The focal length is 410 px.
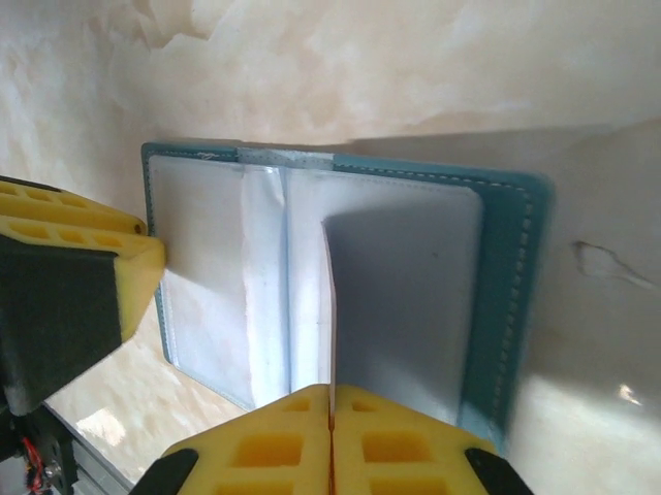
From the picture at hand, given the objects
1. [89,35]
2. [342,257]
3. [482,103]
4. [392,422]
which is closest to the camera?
[392,422]

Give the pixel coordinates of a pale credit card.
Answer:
(333, 330)

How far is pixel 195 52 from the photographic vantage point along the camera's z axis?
14.3 centimetres

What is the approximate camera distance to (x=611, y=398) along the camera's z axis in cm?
9.2

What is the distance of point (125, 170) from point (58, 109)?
0.212 ft

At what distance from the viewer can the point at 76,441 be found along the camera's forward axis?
32.3 centimetres

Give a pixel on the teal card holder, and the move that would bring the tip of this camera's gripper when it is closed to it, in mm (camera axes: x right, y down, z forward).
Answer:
[511, 299], offset (43, -24, 4)

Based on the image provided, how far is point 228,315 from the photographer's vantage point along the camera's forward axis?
0.499ft

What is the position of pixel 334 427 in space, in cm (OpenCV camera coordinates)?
(0.1, 3.1, 7.1)

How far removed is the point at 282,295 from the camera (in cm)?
13.6

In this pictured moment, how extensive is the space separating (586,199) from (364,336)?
0.068m

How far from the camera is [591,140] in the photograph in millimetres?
83

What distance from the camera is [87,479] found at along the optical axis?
328 mm

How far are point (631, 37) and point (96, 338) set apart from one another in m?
0.163

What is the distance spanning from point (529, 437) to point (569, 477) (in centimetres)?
1.3

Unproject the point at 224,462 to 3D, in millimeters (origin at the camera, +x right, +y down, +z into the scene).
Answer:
(-16, 31, 60)

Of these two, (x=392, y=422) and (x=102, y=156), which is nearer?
(x=392, y=422)

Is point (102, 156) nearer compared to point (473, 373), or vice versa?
point (473, 373)

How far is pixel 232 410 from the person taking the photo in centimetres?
18.3
